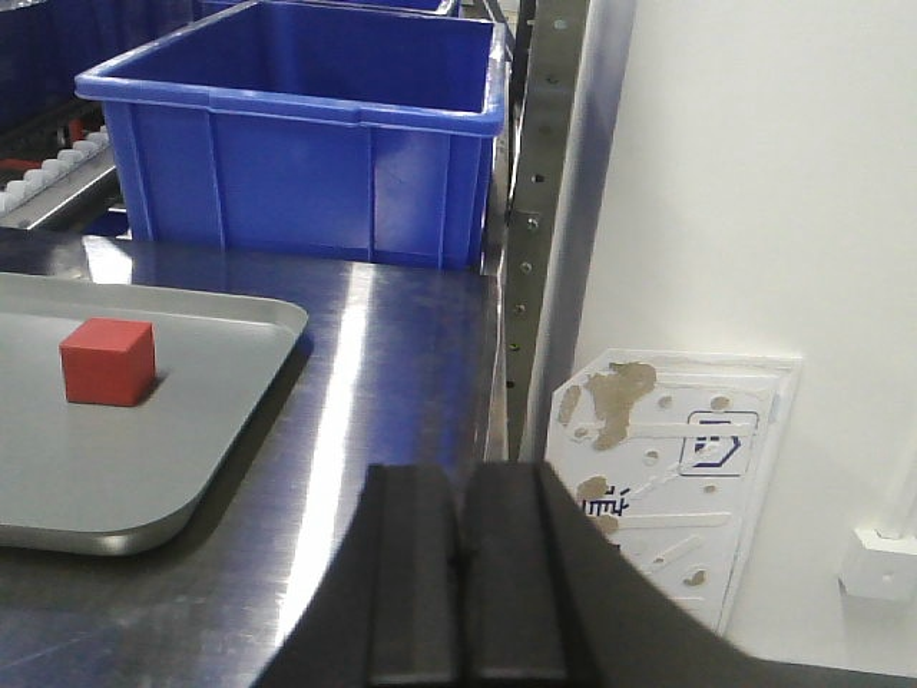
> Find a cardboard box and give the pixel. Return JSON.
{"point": null}
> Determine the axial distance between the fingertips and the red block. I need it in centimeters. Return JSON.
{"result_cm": 23.1}
